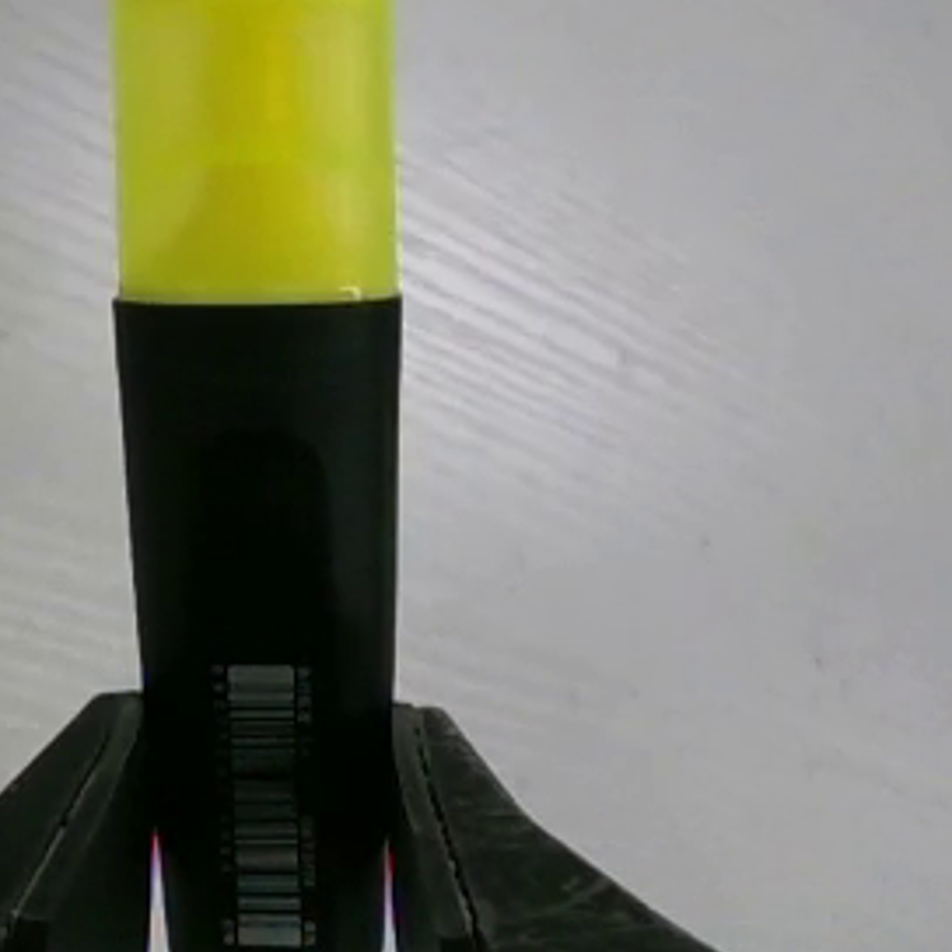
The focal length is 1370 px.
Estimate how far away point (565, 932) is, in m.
0.08
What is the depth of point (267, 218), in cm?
12.3
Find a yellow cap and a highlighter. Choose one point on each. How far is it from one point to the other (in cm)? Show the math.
Yellow cap: pixel (253, 36), depth ≈ 11.9 cm
Highlighter: pixel (260, 316), depth ≈ 12.5 cm
Offset in the image plane ≈ 2.3 cm
Depth offset = 12.5 - 11.9 = 0.6 cm
Straight-line distance = sqrt(offset in the image plane^2 + depth offset^2) = sqrt(2.3^2 + 0.6^2) = 2.4 cm
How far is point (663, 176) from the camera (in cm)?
26.9
